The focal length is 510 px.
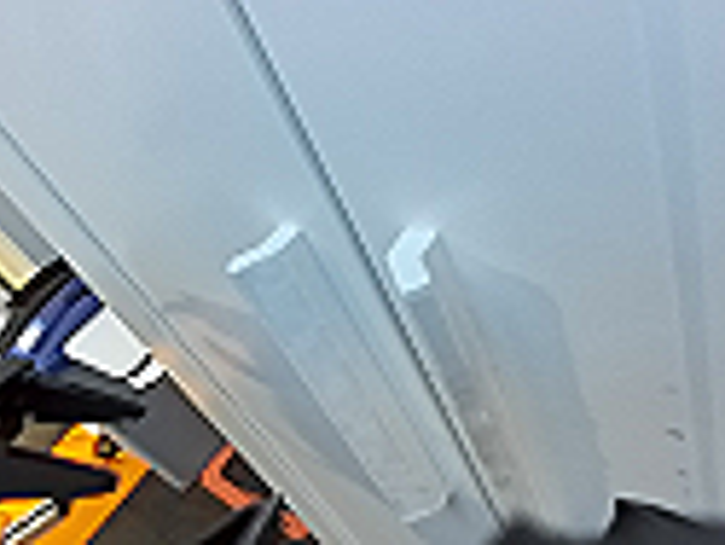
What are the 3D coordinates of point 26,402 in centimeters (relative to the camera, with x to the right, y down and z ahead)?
(-21.4, 8.3, 31.8)

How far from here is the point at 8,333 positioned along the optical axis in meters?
1.443

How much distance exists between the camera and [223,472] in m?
1.523

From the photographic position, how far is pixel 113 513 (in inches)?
64.47

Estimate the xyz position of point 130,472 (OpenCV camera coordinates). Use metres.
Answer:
(-0.807, 0.698, 1.744)

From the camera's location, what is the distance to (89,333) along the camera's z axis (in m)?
1.230

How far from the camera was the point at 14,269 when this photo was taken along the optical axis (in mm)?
1775

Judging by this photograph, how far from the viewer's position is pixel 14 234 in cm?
161.8

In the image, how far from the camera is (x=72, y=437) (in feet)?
6.409

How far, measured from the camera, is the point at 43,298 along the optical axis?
149.2 centimetres

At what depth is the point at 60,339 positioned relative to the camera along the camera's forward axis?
125.2 cm
